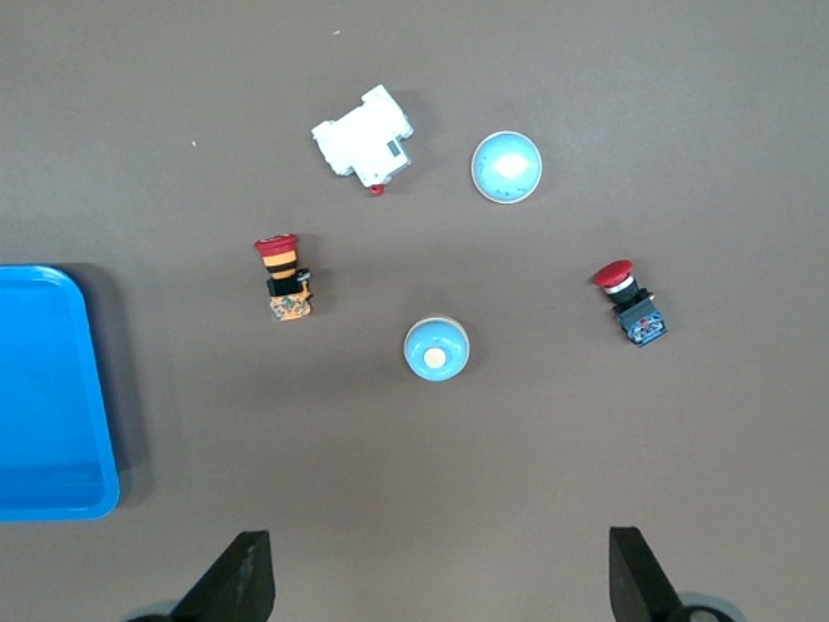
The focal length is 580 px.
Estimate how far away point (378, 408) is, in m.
0.589
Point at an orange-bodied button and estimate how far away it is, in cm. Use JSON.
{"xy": [283, 279], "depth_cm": 53.2}
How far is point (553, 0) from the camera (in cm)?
50.0
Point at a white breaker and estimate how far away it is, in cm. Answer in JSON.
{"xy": [364, 137], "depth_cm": 49.5}
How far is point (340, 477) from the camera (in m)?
0.608
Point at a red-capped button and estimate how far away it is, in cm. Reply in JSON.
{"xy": [635, 303], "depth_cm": 53.5}
